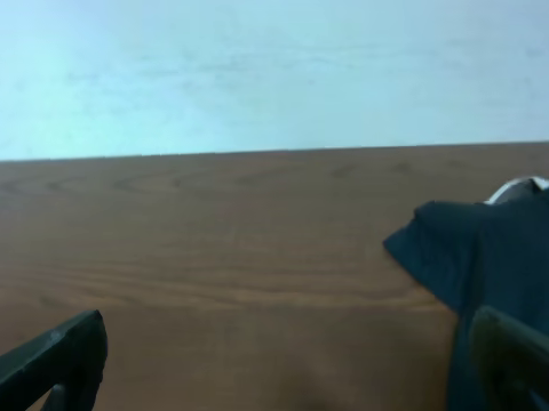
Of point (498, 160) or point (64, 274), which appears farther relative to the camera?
point (498, 160)

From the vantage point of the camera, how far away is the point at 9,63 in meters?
0.60

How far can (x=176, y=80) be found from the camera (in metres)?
0.58

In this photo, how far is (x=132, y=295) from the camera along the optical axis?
35.5 cm

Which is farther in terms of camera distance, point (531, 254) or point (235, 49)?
point (235, 49)

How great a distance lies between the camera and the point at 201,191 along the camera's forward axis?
521mm

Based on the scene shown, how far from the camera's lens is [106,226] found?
0.47 meters

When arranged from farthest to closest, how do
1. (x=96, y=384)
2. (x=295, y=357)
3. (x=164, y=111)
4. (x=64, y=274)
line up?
(x=164, y=111) → (x=64, y=274) → (x=295, y=357) → (x=96, y=384)

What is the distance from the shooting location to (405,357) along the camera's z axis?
26.9 cm

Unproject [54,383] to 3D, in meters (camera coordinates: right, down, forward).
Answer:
(-0.045, 0.036, 0.077)

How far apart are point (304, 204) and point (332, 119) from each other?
0.18 metres

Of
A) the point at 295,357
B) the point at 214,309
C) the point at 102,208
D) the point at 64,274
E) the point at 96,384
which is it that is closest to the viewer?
the point at 96,384

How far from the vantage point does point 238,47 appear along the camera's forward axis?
53.9 centimetres

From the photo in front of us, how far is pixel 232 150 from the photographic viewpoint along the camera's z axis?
623 mm

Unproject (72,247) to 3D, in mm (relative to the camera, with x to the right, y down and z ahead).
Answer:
(-234, 48, 435)

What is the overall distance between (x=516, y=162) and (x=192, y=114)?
485 millimetres

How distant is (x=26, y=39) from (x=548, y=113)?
79.3cm

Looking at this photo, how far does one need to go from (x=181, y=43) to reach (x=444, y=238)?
45.1 cm

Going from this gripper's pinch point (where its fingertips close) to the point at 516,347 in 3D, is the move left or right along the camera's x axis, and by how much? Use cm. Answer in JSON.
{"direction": "right", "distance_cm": 4.8}

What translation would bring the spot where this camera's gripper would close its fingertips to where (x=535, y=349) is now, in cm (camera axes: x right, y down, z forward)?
(4.8, -0.6, -2.5)

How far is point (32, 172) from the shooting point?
2.086ft

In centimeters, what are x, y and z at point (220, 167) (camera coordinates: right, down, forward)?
(-8.4, -6.0, 58.2)

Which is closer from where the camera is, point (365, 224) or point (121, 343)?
point (121, 343)

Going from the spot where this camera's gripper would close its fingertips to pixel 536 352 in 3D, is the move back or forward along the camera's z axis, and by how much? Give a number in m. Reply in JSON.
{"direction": "back", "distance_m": 0.025}

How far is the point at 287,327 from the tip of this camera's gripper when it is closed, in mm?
221

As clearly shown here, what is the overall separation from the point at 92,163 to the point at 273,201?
0.36m

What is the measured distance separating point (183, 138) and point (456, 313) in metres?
0.49
